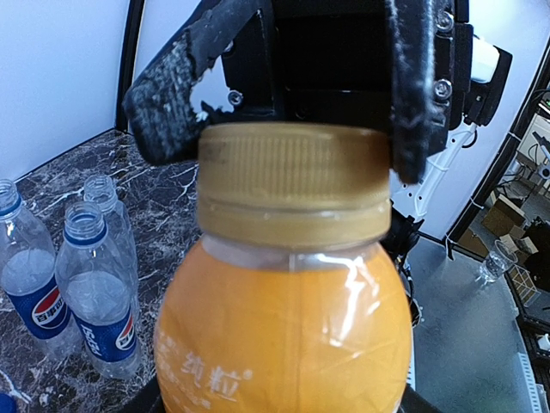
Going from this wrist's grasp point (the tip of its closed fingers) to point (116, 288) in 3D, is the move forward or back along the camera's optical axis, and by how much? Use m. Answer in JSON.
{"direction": "forward", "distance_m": 0.102}

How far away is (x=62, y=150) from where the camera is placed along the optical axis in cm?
61.6

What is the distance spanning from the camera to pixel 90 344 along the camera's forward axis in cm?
21.9

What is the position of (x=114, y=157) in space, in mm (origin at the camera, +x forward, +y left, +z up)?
(634, 366, 119)

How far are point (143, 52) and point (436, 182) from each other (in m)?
0.783

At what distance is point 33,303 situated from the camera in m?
0.195

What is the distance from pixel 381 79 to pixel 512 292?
910 mm

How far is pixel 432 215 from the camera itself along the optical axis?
710 millimetres

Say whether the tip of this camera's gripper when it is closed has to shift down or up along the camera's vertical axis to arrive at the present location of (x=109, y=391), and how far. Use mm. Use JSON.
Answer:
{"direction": "down", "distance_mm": 156}

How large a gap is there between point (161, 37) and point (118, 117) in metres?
0.276

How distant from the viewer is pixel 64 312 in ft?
0.779

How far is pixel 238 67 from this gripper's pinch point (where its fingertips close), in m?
0.105

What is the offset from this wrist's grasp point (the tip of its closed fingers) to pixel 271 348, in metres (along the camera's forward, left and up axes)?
(-0.043, 0.002, 0.029)

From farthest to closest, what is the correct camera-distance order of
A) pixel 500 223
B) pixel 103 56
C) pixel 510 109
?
pixel 500 223, pixel 103 56, pixel 510 109

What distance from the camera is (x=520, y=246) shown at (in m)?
2.381

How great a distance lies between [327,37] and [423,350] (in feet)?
1.681

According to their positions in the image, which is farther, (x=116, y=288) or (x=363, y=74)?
(x=116, y=288)

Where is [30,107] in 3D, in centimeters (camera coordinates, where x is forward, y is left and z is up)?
(46.4, 50.9, 21.4)

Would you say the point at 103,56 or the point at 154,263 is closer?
the point at 154,263

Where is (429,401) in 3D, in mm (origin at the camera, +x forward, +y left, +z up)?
(340, -249, -298)

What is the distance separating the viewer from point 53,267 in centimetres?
20.9

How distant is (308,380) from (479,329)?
0.672m

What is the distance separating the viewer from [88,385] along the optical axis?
254mm

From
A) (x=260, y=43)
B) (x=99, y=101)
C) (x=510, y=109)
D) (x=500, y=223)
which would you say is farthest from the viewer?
(x=500, y=223)

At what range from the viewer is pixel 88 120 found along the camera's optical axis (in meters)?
0.671

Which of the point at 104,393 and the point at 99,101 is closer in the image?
the point at 104,393

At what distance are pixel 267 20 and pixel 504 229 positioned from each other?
3.753 meters
